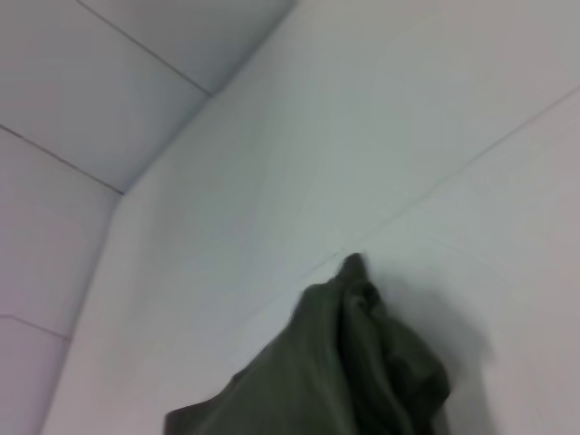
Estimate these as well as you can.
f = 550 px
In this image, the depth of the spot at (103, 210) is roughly 126 centimetres.
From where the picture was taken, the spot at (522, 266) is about 33 centimetres away.
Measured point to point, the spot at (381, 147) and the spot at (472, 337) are 23 centimetres apart.
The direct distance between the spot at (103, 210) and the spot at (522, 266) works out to 110 centimetres.
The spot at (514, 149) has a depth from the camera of 38 centimetres.
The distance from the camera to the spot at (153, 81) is 108 centimetres.
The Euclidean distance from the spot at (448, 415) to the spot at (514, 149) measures 18 centimetres.
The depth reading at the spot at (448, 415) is 32 centimetres.
